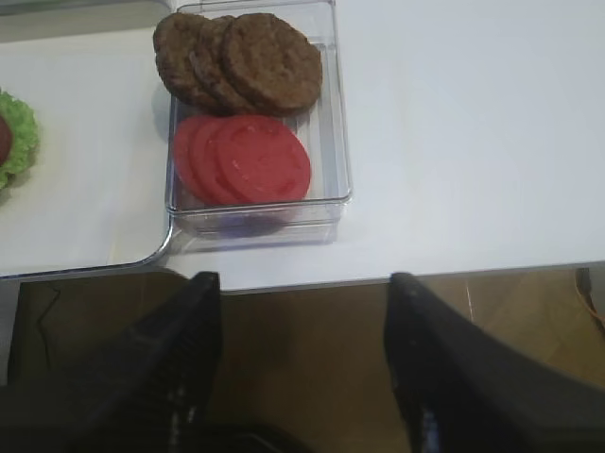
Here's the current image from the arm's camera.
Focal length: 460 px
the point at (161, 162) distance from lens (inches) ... 15
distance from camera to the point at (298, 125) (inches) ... 16
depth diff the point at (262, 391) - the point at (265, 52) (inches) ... 30
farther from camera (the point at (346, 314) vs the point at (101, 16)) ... point at (346, 314)
